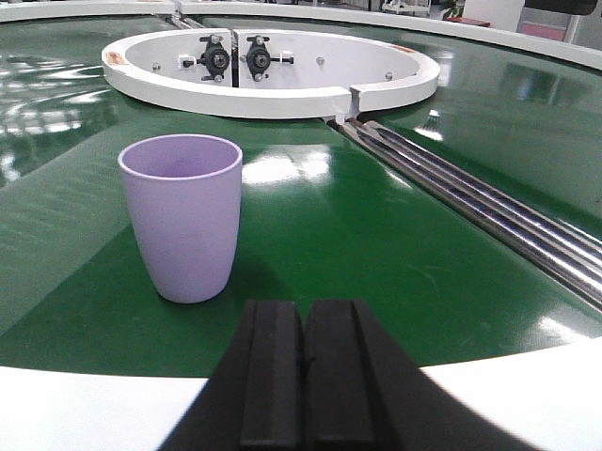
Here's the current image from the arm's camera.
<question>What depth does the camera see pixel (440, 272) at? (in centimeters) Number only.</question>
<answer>38.0</answer>
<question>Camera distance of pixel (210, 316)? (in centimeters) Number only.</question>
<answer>32.1</answer>
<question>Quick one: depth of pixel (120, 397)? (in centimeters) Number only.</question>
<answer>25.5</answer>
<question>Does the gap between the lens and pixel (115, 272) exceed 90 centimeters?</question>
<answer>No.</answer>
